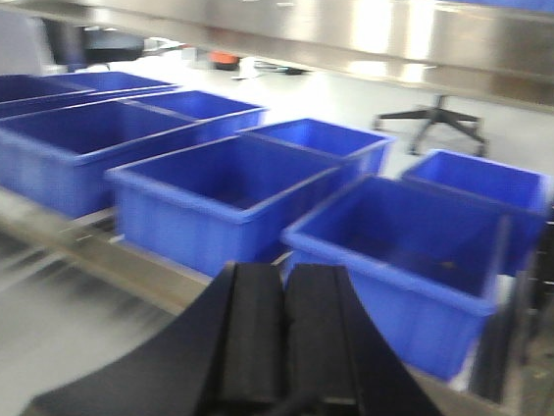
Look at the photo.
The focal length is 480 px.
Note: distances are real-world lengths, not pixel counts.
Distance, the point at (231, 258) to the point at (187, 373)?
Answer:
882mm
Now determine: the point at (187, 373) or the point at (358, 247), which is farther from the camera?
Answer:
the point at (358, 247)
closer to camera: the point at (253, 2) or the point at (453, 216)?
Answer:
the point at (253, 2)
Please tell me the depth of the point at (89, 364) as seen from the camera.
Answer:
1261mm
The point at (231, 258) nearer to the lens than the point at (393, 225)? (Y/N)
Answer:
Y
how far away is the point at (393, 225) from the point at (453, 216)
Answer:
142mm
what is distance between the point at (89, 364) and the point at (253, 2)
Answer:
1010mm
